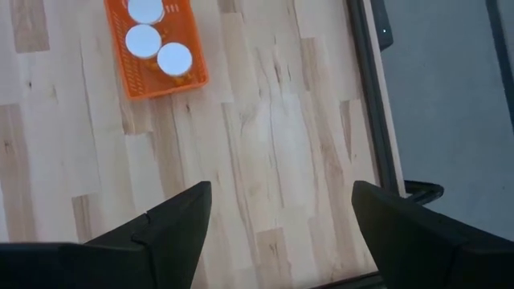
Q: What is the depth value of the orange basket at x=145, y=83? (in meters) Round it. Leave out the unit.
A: 0.40
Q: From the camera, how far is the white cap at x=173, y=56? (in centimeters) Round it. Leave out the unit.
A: 35
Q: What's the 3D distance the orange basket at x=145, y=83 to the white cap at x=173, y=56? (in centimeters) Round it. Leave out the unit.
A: 9
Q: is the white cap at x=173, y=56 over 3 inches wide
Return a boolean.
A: False
